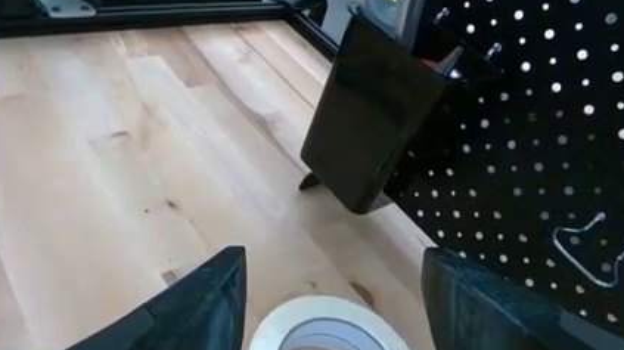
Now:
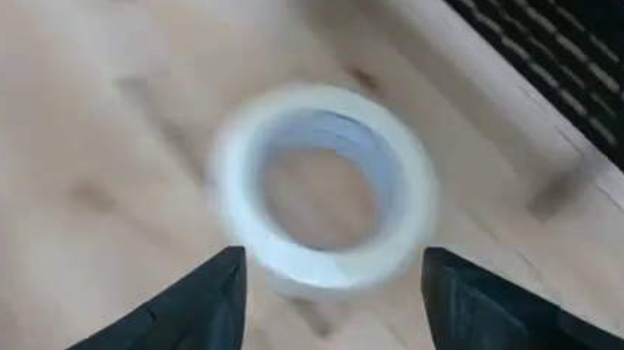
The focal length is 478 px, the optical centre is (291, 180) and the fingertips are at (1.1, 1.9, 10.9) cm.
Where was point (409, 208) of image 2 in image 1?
out of view
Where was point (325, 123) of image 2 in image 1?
[333, 329]
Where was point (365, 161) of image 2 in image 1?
out of view
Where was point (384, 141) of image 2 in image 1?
[382, 348]
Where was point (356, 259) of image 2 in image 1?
out of view
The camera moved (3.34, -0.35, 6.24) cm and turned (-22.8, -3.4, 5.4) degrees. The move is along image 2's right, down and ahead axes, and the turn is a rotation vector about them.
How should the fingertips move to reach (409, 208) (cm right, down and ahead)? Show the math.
In image 1: out of view, so can't triangulate
Depth by eye ≈ 25.1 cm
Right of the camera = (x - centre x) × depth / focal length = (409 - 291) × 25.1 / 478 = 6.2 cm
Down from the camera = (y - centre y) × depth / focal length = (208 - 180) × 25.1 / 478 = 1.5 cm
From the fingertips = (right, down, depth) - fingertips = (6.2, 1.5, 25.1) - (1.1, 1.9, 10.9) = (5.1, -0.4, 14.2) cm
Between the fingers? no
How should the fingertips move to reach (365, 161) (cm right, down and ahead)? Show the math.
In image 1: out of view, so can't triangulate
Depth by eye ≈ 29.0 cm
Right of the camera = (x - centre x) × depth / focal length = (365 - 291) × 29.0 / 478 = 4.5 cm
Down from the camera = (y - centre y) × depth / focal length = (161 - 180) × 29.0 / 478 = -1.2 cm
From the fingertips = (right, down, depth) - fingertips = (4.5, -1.2, 29.0) - (1.1, 1.9, 10.9) = (3.4, -3.1, 18.1) cm
Between the fingers? no
